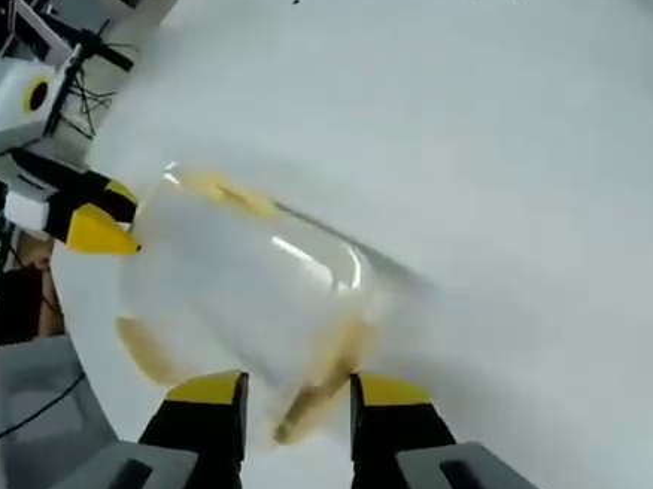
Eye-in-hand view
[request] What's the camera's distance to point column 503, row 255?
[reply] Roughly 15.4 cm
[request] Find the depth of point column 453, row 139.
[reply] Roughly 18.0 cm
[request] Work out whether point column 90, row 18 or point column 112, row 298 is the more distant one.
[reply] Point column 90, row 18
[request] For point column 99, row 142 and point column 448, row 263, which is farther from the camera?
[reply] Point column 99, row 142
